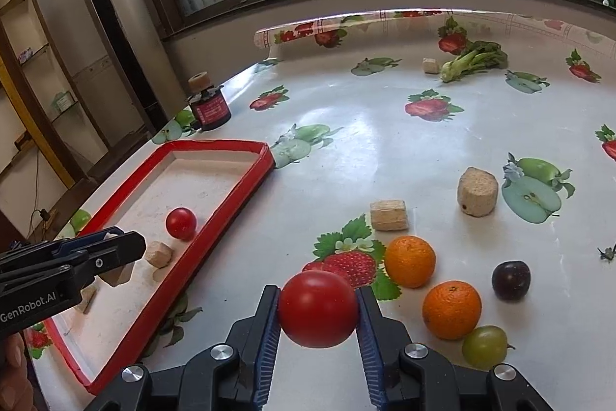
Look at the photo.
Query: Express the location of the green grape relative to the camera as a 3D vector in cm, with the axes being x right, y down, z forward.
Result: (9.4, 7.2, 13.7)
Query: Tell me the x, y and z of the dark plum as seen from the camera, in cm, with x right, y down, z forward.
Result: (12.2, 4.0, 15.8)
